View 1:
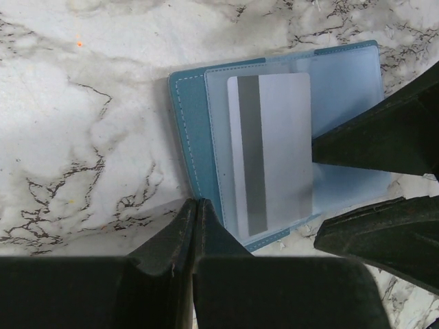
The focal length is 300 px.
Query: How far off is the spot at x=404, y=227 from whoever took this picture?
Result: approx. 11.6 cm
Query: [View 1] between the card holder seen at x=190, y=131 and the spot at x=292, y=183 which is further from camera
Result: the spot at x=292, y=183
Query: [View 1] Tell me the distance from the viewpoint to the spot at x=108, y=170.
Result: approx. 13.1 cm
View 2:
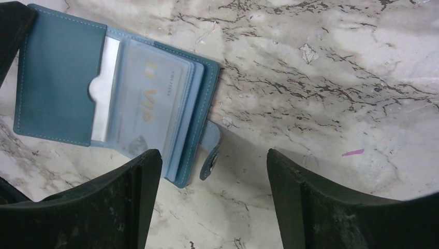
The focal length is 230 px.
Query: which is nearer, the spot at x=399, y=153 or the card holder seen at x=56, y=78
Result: the spot at x=399, y=153
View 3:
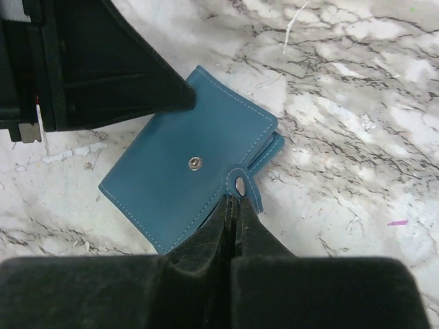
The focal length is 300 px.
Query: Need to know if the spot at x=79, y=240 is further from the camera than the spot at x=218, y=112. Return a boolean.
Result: true
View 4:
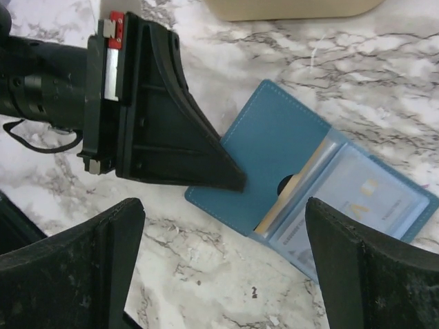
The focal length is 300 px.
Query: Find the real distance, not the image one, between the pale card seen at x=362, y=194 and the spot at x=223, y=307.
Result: approx. 15.3 cm
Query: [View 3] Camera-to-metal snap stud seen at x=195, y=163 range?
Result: approx. 18.9 cm
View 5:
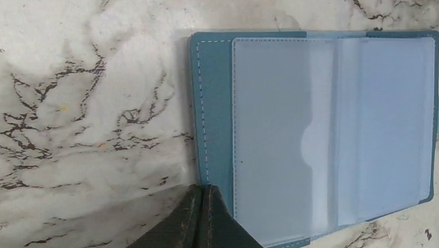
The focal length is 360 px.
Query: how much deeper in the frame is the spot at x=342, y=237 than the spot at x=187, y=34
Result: approx. 5.1 cm
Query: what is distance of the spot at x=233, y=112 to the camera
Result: approx. 15.0 cm
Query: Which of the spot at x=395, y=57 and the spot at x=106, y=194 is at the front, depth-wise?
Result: the spot at x=106, y=194
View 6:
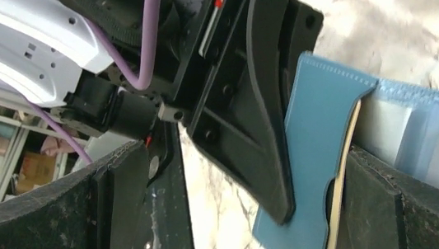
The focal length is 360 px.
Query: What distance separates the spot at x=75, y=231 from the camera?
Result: approx. 9.6 cm
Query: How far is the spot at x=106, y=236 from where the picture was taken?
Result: approx. 11.3 cm
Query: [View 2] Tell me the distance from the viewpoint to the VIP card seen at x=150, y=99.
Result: approx. 18.0 cm
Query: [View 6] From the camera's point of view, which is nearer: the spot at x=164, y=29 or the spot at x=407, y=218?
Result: the spot at x=407, y=218
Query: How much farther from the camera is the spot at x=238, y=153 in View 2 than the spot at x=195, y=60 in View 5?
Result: 2.3 cm
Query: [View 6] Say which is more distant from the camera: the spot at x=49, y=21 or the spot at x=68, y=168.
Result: the spot at x=68, y=168
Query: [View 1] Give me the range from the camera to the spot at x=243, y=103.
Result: approx. 15.4 cm
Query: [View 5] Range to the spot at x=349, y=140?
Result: approx. 18.2 cm
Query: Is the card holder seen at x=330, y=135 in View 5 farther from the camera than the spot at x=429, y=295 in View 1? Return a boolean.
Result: false
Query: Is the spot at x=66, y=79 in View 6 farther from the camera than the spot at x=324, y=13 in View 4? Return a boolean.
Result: true
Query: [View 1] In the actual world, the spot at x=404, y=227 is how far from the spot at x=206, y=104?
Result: approx. 9.9 cm
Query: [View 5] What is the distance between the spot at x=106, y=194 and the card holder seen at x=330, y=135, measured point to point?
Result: approx. 10.8 cm
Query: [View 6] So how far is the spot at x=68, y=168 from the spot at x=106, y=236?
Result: approx. 283.0 cm
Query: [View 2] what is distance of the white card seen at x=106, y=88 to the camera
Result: approx. 18.9 cm
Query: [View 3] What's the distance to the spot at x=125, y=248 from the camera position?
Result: approx. 21.6 cm
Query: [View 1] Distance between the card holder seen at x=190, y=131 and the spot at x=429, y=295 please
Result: approx. 29.8 cm
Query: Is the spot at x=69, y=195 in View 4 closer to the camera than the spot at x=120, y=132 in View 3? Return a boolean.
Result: false
